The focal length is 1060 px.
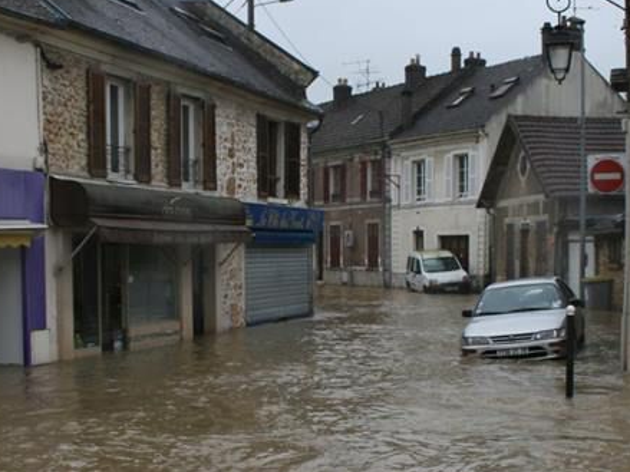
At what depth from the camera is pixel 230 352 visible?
17.9 meters

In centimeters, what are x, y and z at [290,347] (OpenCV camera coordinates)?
(-44, 198, 1864)

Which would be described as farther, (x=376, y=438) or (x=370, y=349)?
(x=370, y=349)

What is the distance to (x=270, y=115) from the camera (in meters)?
24.0

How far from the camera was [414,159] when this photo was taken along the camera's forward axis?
4294 cm

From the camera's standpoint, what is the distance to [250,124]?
22899mm

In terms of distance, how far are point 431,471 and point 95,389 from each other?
598 cm

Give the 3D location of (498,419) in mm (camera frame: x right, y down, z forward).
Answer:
(1811, 1819, 10494)

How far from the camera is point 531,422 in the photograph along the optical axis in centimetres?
1032

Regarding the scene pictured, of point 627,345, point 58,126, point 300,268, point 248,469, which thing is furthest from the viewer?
point 300,268

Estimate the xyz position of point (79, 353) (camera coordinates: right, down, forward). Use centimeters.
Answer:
(-376, 188, 1665)

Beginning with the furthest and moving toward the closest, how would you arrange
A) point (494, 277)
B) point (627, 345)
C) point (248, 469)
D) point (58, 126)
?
1. point (494, 277)
2. point (58, 126)
3. point (627, 345)
4. point (248, 469)

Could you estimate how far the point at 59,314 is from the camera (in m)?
16.0

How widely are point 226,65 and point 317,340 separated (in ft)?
21.2

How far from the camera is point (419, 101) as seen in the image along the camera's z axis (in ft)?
148

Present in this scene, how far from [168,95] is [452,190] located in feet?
74.2

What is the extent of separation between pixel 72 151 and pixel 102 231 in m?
1.38

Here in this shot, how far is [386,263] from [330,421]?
33.9 meters

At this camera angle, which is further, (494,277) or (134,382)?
(494,277)

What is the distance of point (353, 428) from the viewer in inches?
401

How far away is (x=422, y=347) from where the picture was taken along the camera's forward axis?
59.7 feet

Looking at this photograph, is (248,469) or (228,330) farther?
(228,330)

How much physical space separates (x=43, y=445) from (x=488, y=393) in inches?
210
